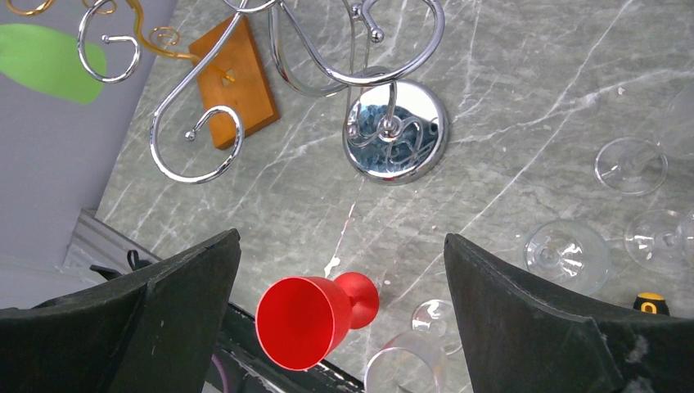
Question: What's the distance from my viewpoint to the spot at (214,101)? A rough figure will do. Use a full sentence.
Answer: The distance from the camera to the spot at (214,101) is 23 inches.

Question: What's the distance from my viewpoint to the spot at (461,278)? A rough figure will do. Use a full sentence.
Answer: The distance from the camera to the spot at (461,278) is 5 inches.

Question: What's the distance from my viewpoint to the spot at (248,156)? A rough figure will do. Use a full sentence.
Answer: The distance from the camera to the spot at (248,156) is 23 inches.

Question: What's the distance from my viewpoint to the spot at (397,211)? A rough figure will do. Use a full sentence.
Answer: The distance from the camera to the spot at (397,211) is 19 inches.

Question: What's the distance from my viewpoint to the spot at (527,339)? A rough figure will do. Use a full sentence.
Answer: The distance from the camera to the spot at (527,339) is 3 inches.

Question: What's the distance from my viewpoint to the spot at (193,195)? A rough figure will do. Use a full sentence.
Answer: The distance from the camera to the spot at (193,195) is 24 inches.

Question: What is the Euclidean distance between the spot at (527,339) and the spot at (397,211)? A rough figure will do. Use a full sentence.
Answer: In the real scene, the spot at (527,339) and the spot at (397,211) are separated by 16 inches, point to point.

